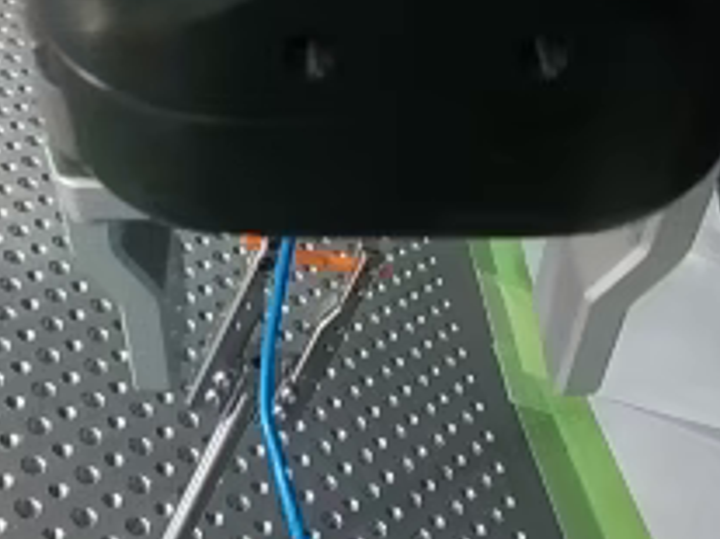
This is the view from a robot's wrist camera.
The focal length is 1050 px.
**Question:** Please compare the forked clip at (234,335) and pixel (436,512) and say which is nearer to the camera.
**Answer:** forked clip at (234,335)

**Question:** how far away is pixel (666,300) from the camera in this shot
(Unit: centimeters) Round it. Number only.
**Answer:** 73

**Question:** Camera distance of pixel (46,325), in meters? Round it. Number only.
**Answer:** 0.44

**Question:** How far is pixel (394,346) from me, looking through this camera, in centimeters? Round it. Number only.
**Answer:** 53

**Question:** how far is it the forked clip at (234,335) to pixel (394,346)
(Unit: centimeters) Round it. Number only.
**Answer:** 27

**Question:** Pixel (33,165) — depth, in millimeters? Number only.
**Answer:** 529

